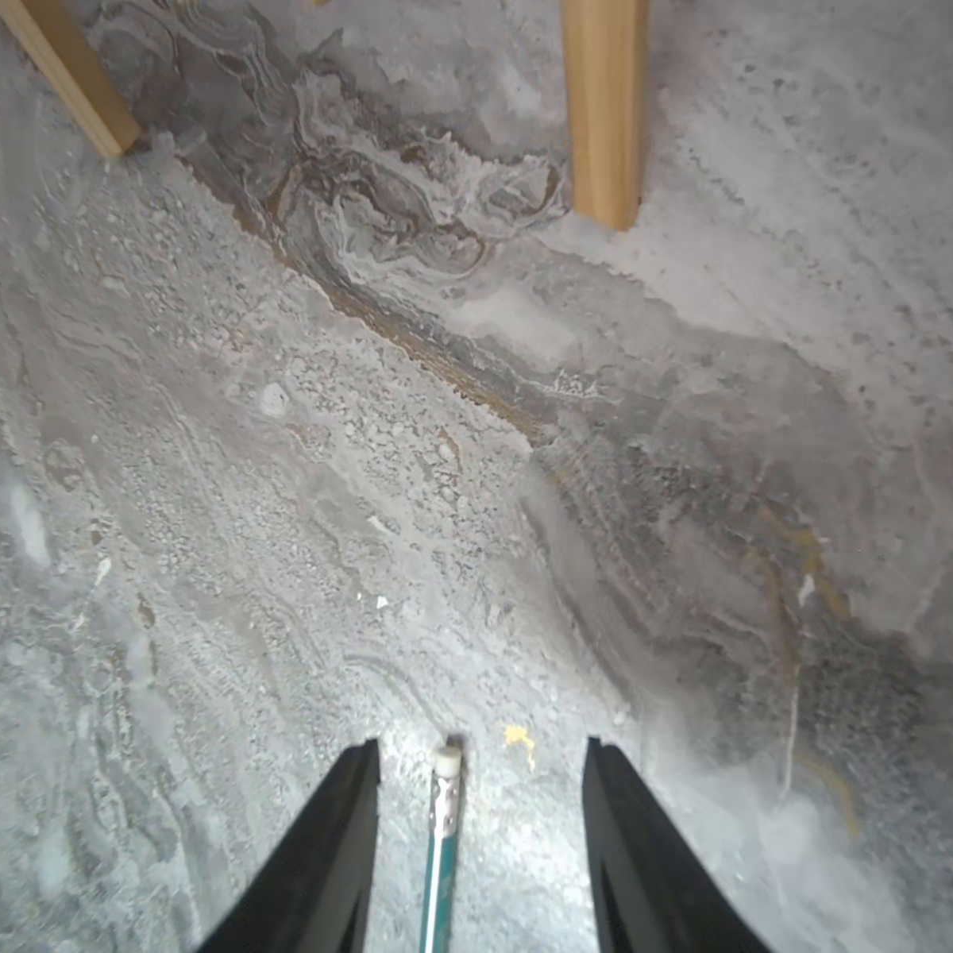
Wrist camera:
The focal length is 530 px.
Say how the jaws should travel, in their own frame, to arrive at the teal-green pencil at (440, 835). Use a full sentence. The gripper-frame move from the fingertips to the teal-green pencil at (440, 835) is 0.013 metres left, 0.057 metres down and 0.024 metres forward.
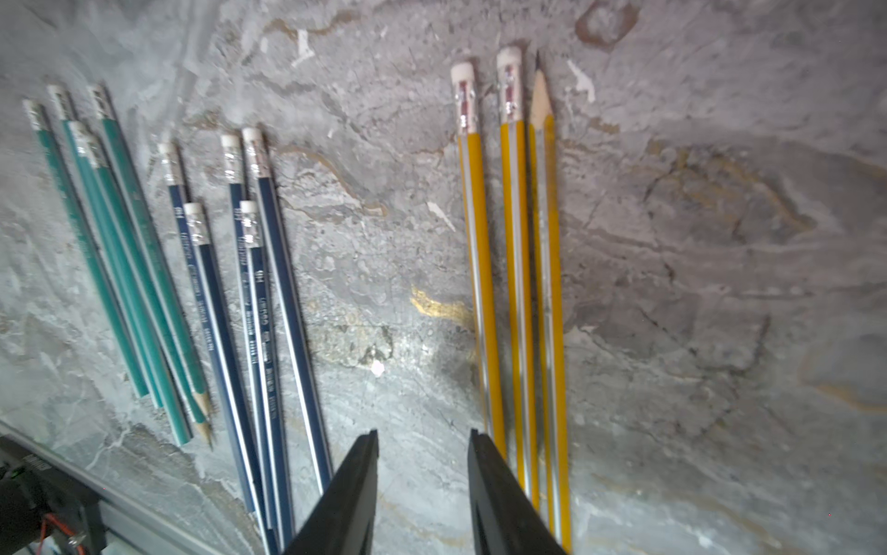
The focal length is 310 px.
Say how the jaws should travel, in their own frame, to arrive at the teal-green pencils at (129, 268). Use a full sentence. The gripper-frame move from the fingertips to the teal-green pencils at (129, 268) is 0.177 metres left, 0.008 metres up and 0.102 metres forward.
